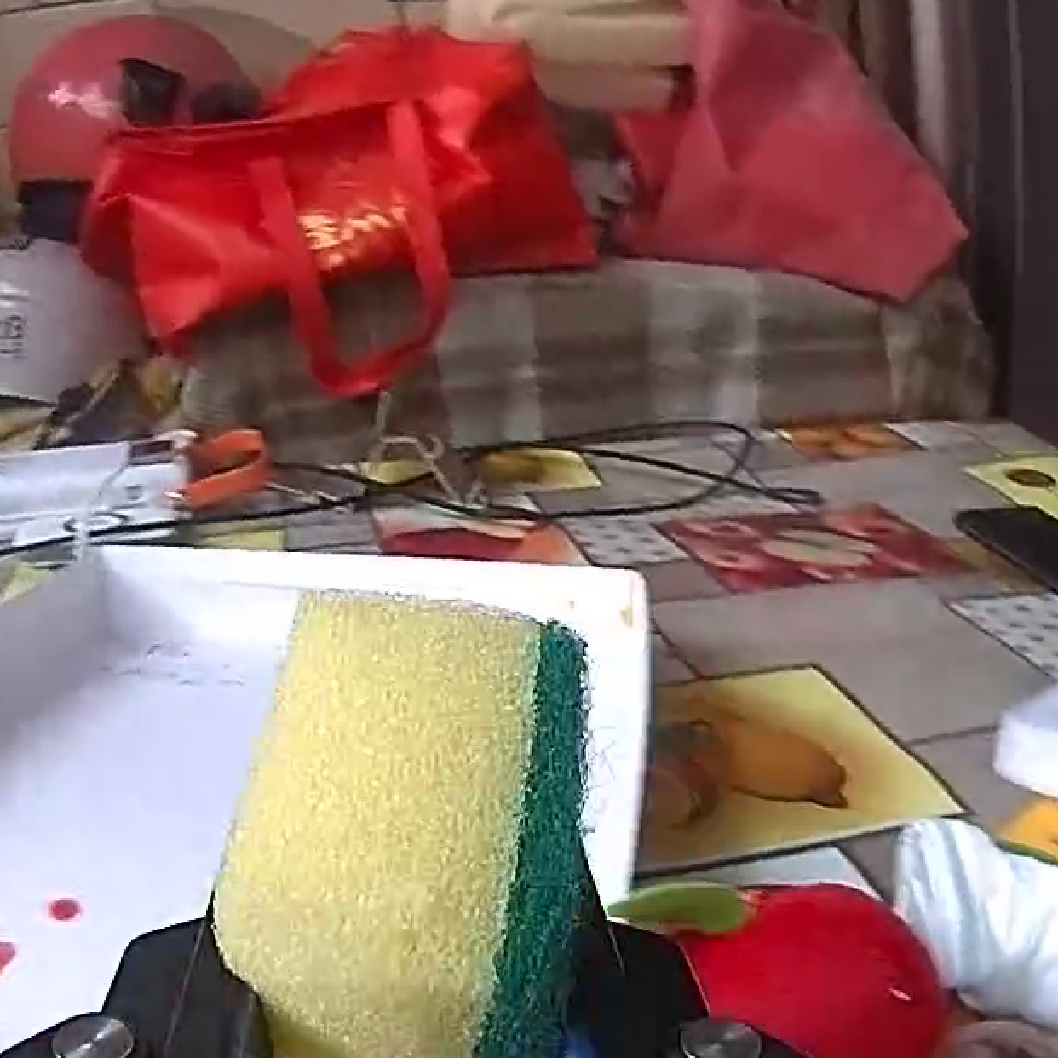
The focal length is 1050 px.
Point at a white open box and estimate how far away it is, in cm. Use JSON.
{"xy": [4, 781], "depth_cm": 34.7}
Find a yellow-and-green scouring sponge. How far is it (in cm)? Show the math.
Position in the image: (404, 849)
Endpoints: (232, 833), (578, 930)
Apparent span = √((578 − 232)² + (930 − 833)²) = 359 px
Actual span ≈ 2.9 cm
Distance from the camera = focal length × actual span ÷ apparent span = 1050 × 2.9 ÷ 359 = 8.5 cm
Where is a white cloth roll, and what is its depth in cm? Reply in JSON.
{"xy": [1043, 934], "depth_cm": 21.1}
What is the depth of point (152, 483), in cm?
63.2
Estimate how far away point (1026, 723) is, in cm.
26.9
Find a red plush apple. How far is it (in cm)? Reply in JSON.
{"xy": [822, 985], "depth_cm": 17.0}
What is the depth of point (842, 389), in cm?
84.4
